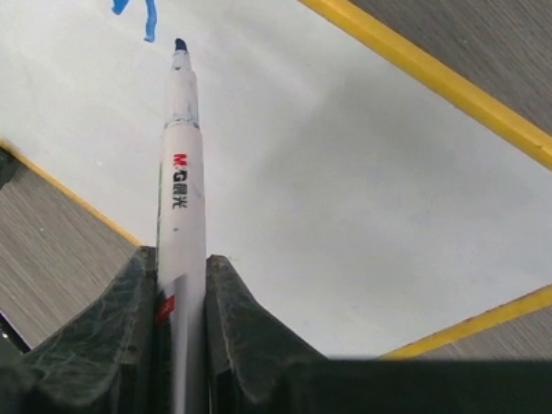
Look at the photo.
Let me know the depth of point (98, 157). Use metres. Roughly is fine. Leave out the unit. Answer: 0.28
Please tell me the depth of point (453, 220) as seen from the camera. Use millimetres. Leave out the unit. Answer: 202
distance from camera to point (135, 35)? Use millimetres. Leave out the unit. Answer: 203
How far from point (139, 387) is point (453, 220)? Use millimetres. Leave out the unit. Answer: 140
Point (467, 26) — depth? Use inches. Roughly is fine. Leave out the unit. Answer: 13
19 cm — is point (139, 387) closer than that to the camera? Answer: Yes.
